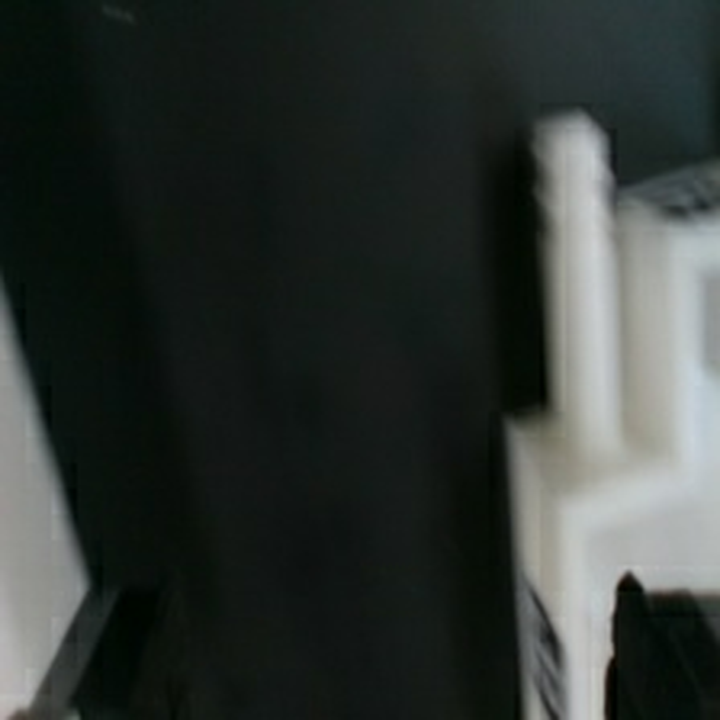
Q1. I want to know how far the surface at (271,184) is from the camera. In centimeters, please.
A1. roughly 13.0 centimeters

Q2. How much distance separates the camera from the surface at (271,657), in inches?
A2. roughly 6.0 inches

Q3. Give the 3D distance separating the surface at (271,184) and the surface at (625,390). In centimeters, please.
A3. roughly 10.7 centimeters

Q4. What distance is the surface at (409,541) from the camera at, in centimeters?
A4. roughly 15.1 centimeters

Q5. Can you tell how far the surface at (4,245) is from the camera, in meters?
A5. roughly 0.125 meters

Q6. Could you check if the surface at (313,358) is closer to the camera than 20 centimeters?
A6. yes

